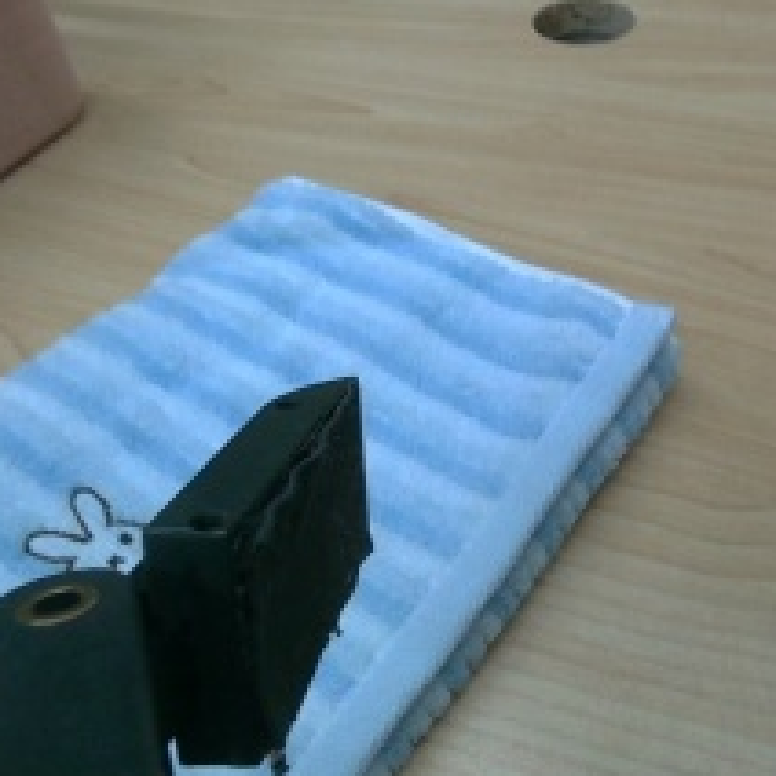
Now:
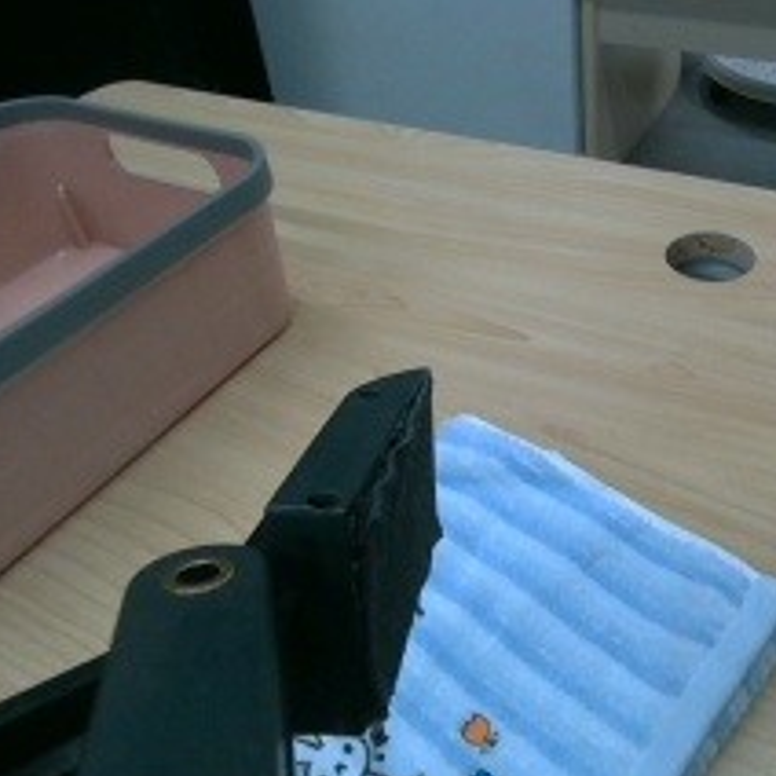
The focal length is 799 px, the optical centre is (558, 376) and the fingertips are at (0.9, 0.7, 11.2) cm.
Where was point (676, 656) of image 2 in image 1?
[536, 398]
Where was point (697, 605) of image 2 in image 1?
[560, 341]
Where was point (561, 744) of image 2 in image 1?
[396, 508]
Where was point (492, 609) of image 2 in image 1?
[312, 371]
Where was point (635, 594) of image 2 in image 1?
[488, 344]
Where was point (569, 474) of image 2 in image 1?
[409, 224]
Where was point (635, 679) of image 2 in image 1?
[488, 430]
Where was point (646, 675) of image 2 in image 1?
[501, 424]
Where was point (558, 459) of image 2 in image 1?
[396, 211]
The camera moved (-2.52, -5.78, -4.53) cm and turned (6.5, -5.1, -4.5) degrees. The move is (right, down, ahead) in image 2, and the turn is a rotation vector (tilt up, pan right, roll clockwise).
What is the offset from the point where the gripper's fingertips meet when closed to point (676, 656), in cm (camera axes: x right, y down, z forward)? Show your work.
Match in image 1: (536, 398)
Lens distortion: small
With the camera's turn undone = (536, 398) rotated by (-6.5, 5.1, 4.5) degrees = (602, 490)
Disparity in y = 490 - 656 = -166 px
Pixels from centre = 490 - 376 = 114 px
Depth = (focal length * move down - pixels from centre * move ahead) / disparity = (799 * (-5.78) - 114 * (-4.53)) / (-166) = (-4618.22 - (-516.42)) / (-166) = -4101.8 / (-166) = 24.7 cm
Right of the camera = (x - centre x) * depth / focal length = (676 - 558) * 24.7 / 799 = 3.6 cm
Down from the camera = (y - centre y) * depth / focal length = (656 - 376) * 24.7 / 799 = 8.7 cm
Offset = (right, down, depth) - fingertips = (3.6, 8.7, 24.7) - (0.9, 0.7, 11.2) = (2.7, 8.0, 13.5) cm
Between the fingers? no
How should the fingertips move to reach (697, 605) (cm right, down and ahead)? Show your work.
Match in image 1: (560, 341)
Lens distortion: small
With the camera's turn undone = (560, 341) rotated by (-6.5, 5.1, 4.5) degrees = (631, 435)
Disparity in y = 435 - 605 = -170 px
Pixels from centre = 435 - 376 = 59 px
Depth = (focal length * move down - pixels from centre * move ahead) / disparity = (799 * (-5.78) - 59 * (-4.53)) / (-170) = (-4618.22 - (-267.27)) / (-170) = -4350.95 / (-170) = 25.6 cm
Right of the camera = (x - centre x) * depth / focal length = (697 - 558) * 25.6 / 799 = 4.5 cm
Down from the camera = (y - centre y) * depth / focal length = (605 - 376) * 25.6 / 799 = 7.3 cm
Offset = (right, down, depth) - fingertips = (4.5, 7.3, 25.6) - (0.9, 0.7, 11.2) = (3.6, 6.6, 14.4) cm
Between the fingers? no
